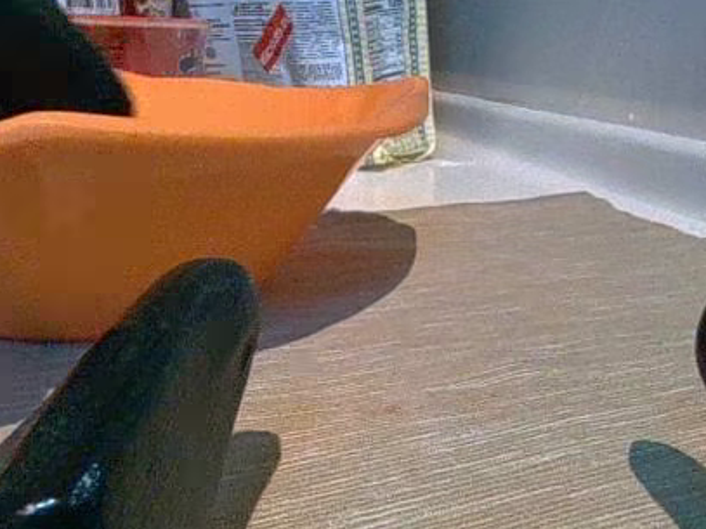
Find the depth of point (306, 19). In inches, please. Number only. 15.4
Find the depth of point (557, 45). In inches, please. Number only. 15.6
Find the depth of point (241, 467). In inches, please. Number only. 5.3
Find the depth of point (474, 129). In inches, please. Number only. 19.1
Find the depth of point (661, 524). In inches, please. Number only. 4.4
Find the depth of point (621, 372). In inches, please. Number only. 6.4
